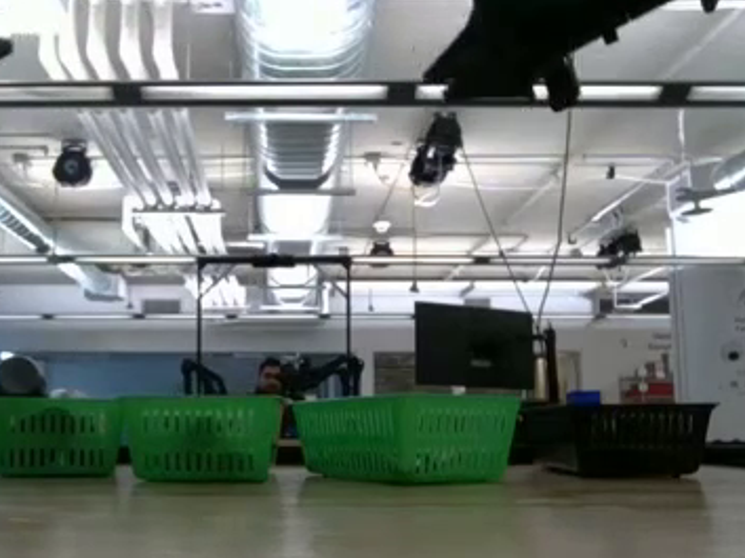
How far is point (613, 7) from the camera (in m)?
0.513
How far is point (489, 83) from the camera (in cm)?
60.5
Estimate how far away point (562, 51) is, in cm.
54.9
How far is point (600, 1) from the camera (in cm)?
50.9
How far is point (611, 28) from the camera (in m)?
0.530
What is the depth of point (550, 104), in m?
0.615
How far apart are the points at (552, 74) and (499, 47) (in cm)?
10.3
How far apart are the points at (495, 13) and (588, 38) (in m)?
0.100
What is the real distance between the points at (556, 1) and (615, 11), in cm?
4.3
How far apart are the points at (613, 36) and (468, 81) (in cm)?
12.0
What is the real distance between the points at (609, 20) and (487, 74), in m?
0.109
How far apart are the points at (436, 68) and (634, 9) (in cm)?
15.1
